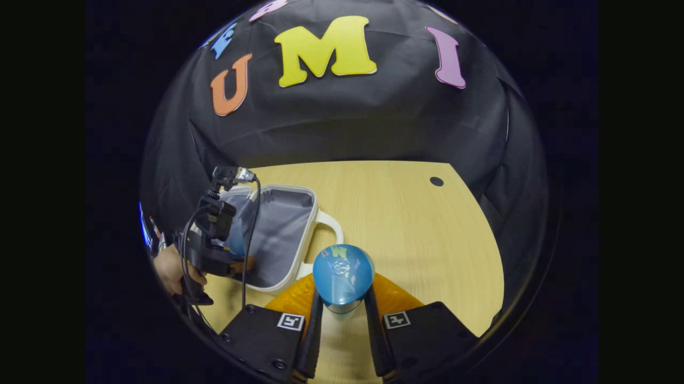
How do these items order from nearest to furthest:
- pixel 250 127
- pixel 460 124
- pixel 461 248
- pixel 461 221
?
pixel 461 248 → pixel 461 221 → pixel 460 124 → pixel 250 127

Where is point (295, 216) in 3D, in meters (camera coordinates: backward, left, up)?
(-0.434, 0.129, -0.066)

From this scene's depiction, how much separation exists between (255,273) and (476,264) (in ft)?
1.649

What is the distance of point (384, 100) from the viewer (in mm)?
442

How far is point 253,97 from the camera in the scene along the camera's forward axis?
19.39 inches

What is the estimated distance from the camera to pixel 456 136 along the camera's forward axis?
0.495m

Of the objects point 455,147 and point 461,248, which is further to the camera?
point 455,147

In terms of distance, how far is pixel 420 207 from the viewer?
1.384 ft

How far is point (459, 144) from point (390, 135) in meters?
0.291

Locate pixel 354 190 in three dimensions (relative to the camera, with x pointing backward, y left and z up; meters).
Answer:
(-0.506, -0.032, 0.014)

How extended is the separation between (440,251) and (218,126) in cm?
106.0

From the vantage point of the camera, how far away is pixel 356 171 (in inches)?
23.23

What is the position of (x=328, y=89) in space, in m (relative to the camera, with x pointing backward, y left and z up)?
(-0.442, 0.047, 0.387)

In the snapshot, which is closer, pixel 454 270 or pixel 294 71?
pixel 454 270

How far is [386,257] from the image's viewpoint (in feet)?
1.052

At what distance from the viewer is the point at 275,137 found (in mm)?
616

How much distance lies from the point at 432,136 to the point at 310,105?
1.480 feet

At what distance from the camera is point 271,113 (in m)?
0.537

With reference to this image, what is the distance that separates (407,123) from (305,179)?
424mm

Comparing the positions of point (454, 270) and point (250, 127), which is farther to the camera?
point (250, 127)

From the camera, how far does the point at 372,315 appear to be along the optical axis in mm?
71

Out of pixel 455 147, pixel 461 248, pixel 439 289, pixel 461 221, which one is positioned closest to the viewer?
pixel 439 289

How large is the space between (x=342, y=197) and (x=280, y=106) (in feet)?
1.465
